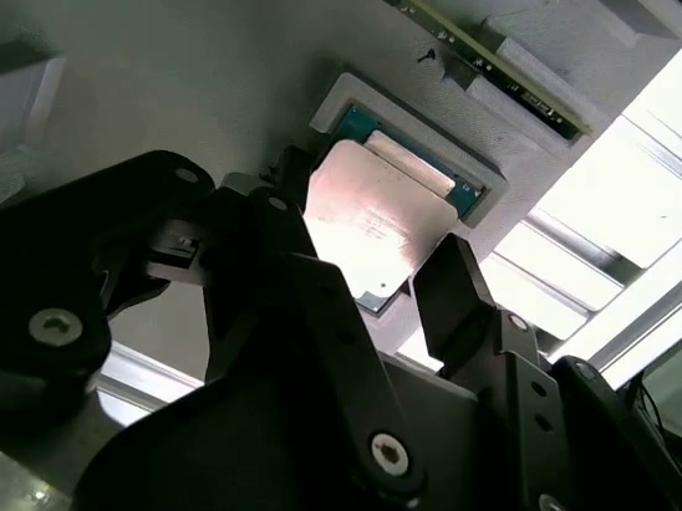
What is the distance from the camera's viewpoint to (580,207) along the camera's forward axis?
0.542 feet

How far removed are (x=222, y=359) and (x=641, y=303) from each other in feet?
0.531

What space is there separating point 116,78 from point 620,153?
0.510 feet

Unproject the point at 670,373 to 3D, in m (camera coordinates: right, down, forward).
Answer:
(0.751, 0.270, 1.128)

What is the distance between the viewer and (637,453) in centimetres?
9.0

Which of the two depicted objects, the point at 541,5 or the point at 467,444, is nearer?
the point at 467,444

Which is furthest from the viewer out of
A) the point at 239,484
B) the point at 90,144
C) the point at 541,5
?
the point at 90,144

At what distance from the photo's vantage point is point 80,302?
70 mm

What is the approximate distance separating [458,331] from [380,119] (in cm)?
6.1

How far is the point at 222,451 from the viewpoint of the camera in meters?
0.063

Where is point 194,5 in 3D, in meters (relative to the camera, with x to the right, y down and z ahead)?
(-0.039, -0.067, 0.130)

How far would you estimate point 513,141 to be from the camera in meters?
0.148

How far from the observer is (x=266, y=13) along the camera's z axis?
0.428 ft

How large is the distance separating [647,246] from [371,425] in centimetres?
15.0

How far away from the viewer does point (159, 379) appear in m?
0.211

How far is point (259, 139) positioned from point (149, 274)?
6.1cm

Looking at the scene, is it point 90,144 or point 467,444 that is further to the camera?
point 90,144

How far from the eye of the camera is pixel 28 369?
0.059 metres

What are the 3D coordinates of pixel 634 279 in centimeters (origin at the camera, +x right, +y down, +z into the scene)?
(10.8, 0.9, 18.1)

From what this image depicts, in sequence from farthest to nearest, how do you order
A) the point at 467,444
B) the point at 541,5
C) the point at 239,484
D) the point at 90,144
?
the point at 90,144 → the point at 541,5 → the point at 467,444 → the point at 239,484

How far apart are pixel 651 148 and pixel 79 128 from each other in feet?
0.584

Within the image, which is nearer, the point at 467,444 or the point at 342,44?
the point at 467,444

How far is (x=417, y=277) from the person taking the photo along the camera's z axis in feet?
0.530
